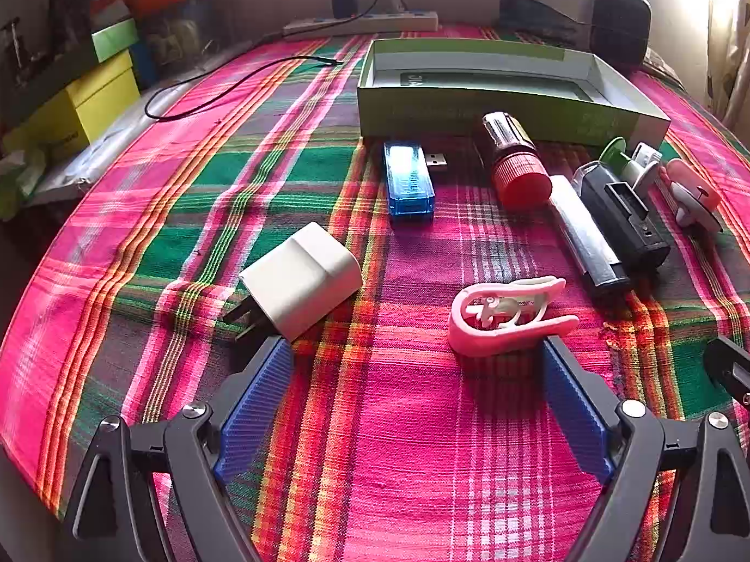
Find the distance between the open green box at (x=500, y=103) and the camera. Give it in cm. The camera is 19.7 cm from the open green box at (x=500, y=103).
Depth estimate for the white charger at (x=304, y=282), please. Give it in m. Looks like 0.119 m.
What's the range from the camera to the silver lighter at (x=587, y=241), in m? I'd estimate 0.142 m.
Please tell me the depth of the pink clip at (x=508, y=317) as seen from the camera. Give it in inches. About 4.5 in.
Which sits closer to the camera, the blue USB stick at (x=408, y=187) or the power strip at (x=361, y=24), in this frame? It's the blue USB stick.
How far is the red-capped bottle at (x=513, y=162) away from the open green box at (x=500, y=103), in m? I get 0.067 m.
